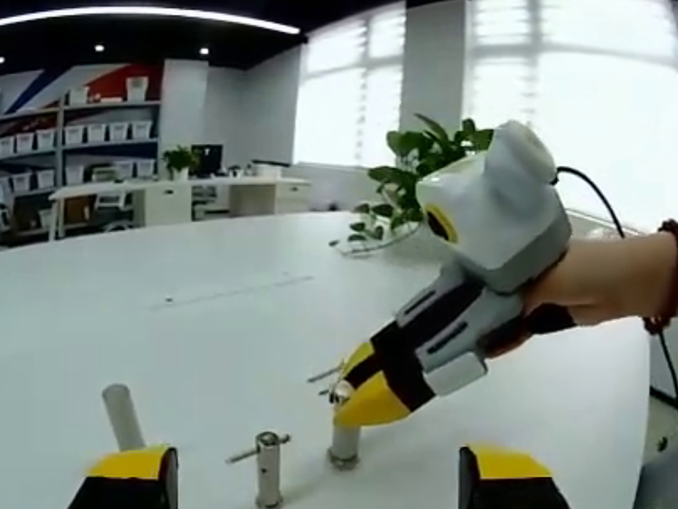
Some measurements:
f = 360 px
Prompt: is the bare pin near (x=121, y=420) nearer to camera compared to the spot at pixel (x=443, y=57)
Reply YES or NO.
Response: YES.

